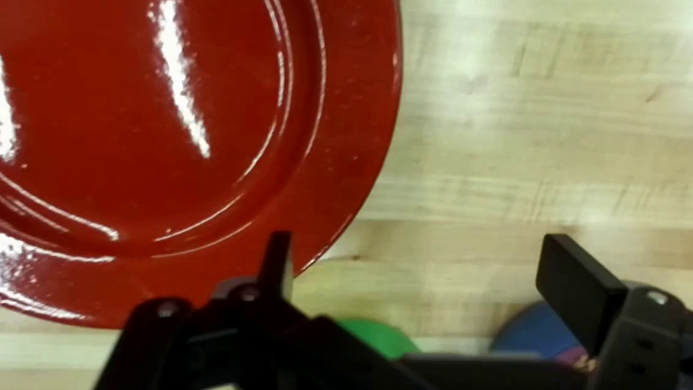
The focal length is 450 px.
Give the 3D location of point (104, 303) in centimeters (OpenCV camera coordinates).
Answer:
(-12.0, 5.4, 22.0)

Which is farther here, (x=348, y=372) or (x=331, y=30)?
(x=331, y=30)

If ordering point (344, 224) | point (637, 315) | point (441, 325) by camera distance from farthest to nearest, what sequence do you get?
1. point (441, 325)
2. point (344, 224)
3. point (637, 315)

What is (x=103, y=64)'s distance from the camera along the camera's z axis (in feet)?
0.648

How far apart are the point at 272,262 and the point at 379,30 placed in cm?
11.3

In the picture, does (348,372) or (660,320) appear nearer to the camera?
(348,372)

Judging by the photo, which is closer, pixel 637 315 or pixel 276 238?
pixel 637 315

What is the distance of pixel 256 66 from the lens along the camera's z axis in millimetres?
205

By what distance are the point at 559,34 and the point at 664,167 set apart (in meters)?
0.097

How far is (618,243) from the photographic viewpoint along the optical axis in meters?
0.260

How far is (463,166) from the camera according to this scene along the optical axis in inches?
9.27

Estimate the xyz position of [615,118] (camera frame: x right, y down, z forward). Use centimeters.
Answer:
(13.6, -3.9, 23.4)

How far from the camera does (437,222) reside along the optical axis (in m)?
0.245

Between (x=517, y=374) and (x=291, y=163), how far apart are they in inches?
5.83

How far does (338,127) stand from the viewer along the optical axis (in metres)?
0.207

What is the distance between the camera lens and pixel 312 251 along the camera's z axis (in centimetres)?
21.7

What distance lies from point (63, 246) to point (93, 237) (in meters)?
0.014

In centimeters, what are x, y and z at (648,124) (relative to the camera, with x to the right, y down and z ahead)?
(15.5, -3.6, 23.7)

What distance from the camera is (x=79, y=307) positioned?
0.716 feet

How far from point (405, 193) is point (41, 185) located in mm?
177

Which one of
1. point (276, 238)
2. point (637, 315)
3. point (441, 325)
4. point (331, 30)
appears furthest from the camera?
point (441, 325)

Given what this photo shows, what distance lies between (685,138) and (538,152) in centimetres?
7.8

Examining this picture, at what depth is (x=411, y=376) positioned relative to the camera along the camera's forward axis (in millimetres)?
78
